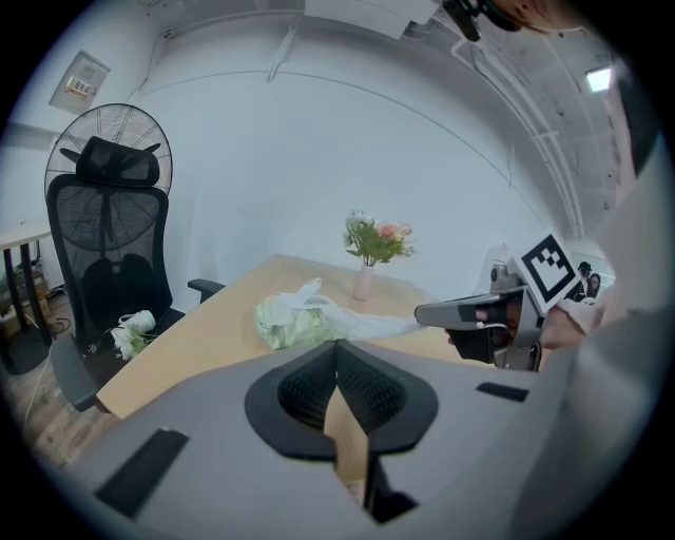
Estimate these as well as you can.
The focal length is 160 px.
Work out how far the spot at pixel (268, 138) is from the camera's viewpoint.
83 cm.
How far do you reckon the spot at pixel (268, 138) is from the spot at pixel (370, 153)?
69 cm.
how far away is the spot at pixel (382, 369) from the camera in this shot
7 cm.
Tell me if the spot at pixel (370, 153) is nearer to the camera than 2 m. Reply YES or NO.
YES.
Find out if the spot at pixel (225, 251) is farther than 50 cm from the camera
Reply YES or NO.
YES.
